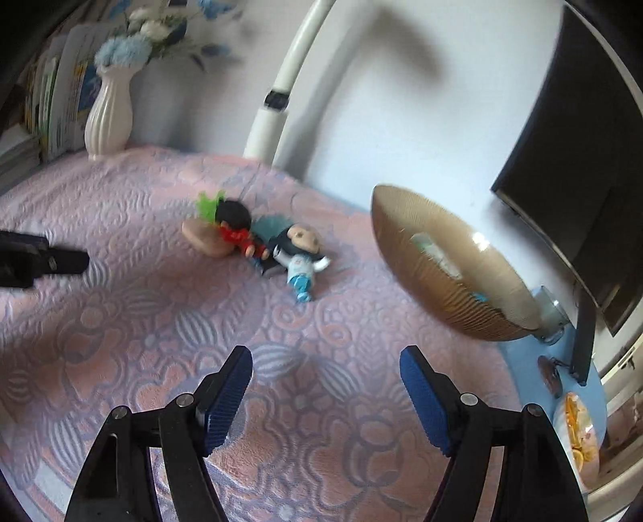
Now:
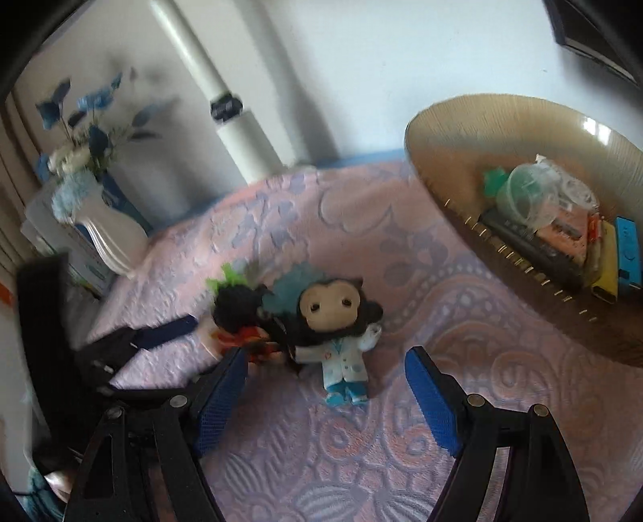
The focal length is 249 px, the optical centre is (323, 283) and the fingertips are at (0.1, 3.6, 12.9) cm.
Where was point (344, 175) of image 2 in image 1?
[311, 192]
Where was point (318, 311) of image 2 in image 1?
[300, 238]
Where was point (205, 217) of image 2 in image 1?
[195, 156]
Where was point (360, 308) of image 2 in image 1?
[319, 249]
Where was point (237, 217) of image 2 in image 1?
[228, 171]
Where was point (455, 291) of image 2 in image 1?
[362, 276]
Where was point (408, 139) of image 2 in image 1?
[373, 192]
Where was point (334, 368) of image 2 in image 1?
[301, 269]
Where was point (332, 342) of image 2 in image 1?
[302, 257]
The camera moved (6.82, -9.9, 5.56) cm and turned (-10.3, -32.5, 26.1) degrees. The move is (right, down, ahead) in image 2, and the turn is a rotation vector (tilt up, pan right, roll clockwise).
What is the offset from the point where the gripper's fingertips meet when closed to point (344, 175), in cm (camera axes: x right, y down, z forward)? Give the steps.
Match in image 1: (311, 192)
Lens distortion: small
Corrected for the turn = (311, 192) rotated by (10.3, 32.5, -26.1) degrees = (403, 108)
Disparity in y = 108 − 175 = -67 px
Pixels from centre = 108 − 283 = -175 px
Depth = (focal length × move down − pixels from centre × move ahead) / disparity = (249 × (-9.9) − (-175) × 5.56) / (-67) = (-2465.1 − (-973)) / (-67) = -1492.1 / (-67) = 22.3 cm
Right of the camera ≈ 2.0 cm
Down from the camera ≈ -10.4 cm
From the fingertips = (right, down, depth) − fingertips = (2.0, -10.4, 22.3) − (0.1, 3.6, 12.9) = (1.9, -14.0, 9.4) cm
If I closed now, would that point be between the fingertips? no
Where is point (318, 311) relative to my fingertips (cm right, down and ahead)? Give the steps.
Match in image 1: (300, 238)
Lens distortion: small
Corrected for the turn = (300, 238) rotated by (10.3, 32.5, -26.1) degrees = (415, 165)
Disparity in y = 165 − 311 = -146 px
Pixels from centre = 165 − 283 = -118 px
Depth = (focal length × move down − pixels from centre × move ahead) / disparity = (249 × (-9.9) − (-118) × 5.56) / (-146) = (-2465.1 − (-656.08)) / (-146) = -1809.02 / (-146) = 12.4 cm
Right of the camera = (x − centre x) × depth / focal length = (318 − 323) × 12.4 / 249 = -0.2 cm
Down from the camera = (y − centre y) × depth / focal length = (311 − 283) × 12.4 / 249 = 1.4 cm
From the fingertips = (right, down, depth) − fingertips = (-0.2, 1.4, 12.4) − (0.1, 3.6, 12.9) = (-0.3, -2.2, -0.5) cm
If I closed now, would that point be between the fingertips? no
